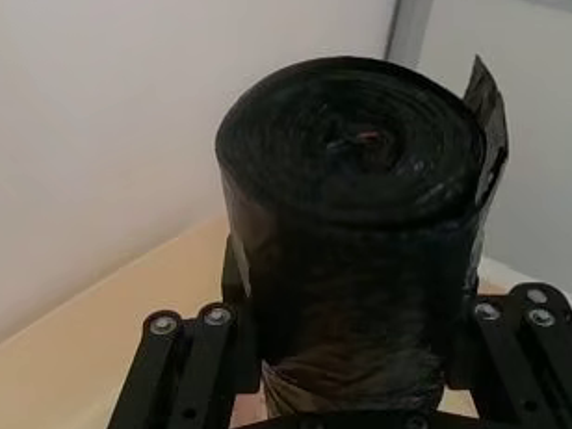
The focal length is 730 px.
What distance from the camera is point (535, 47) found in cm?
70.1

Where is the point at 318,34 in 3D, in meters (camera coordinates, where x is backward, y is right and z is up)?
(-0.566, 0.026, 0.141)

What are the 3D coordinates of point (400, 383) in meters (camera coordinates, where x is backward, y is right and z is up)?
(-0.150, 0.023, -0.034)

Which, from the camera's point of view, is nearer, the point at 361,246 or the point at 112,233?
the point at 361,246

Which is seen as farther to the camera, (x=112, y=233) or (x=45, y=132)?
(x=112, y=233)

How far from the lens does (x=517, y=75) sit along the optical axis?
718 millimetres

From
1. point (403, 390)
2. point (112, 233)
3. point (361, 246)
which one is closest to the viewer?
point (361, 246)

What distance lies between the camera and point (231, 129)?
141mm

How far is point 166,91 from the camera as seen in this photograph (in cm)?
41.7

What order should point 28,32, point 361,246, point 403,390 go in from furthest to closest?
point 28,32
point 403,390
point 361,246

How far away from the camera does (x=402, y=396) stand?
0.497ft

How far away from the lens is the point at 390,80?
14.3 centimetres

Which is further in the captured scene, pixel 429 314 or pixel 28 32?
pixel 28 32

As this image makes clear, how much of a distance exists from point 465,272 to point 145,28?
281 millimetres

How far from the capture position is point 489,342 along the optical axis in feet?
0.485

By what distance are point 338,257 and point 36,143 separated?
251mm

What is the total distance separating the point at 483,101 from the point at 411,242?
0.034 metres

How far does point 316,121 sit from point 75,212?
10.92 inches

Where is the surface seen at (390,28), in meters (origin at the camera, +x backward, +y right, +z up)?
(-0.730, 0.107, 0.189)

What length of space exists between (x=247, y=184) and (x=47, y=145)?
0.799 feet

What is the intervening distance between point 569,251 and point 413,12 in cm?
30.2

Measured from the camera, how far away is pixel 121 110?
1.277 feet

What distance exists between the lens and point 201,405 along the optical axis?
0.141m
